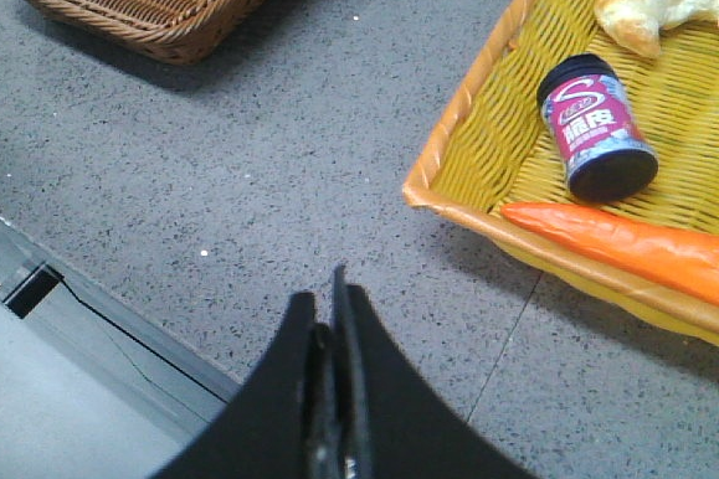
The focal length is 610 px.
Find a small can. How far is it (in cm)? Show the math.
Pixel: (610, 161)
Endpoints: (561, 63), (623, 197)
Size in pixels = √((623 - 561)² + (197 - 63)²) = 148 px
Actual size ≈ 8.7 cm
Depth = focal length · actual size / size in pixels = 610 · 8.7 / 148 = 35.9 cm
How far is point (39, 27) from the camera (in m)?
0.534
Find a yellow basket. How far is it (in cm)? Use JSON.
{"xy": [488, 158], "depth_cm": 35.8}
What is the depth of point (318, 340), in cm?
9.3
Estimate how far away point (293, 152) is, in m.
0.420
